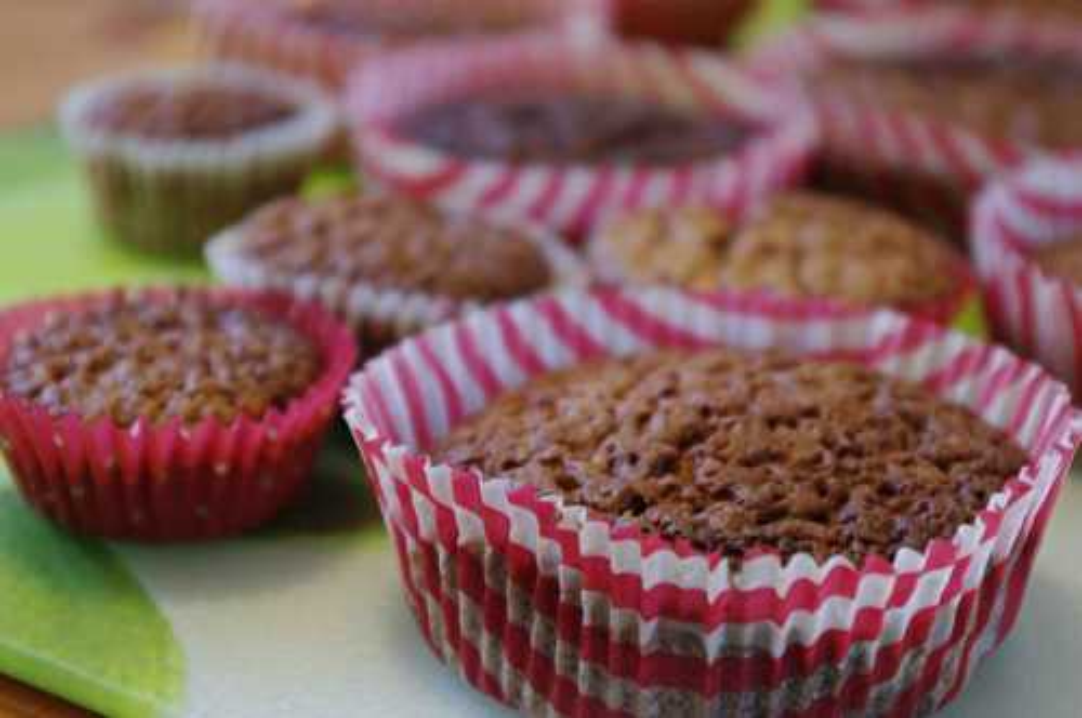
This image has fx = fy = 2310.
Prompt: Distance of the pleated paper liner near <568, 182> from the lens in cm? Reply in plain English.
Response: I'd estimate 33 cm.

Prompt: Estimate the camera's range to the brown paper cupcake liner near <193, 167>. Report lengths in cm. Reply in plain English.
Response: That's 34 cm.

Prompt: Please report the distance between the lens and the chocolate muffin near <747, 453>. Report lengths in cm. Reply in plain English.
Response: That's 25 cm.

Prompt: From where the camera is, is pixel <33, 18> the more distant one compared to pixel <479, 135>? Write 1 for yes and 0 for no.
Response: 1

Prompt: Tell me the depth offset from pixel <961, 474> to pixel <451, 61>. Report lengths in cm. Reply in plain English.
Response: By about 12 cm.

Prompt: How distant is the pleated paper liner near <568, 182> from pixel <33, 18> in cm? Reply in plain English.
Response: Best guess: 15 cm.

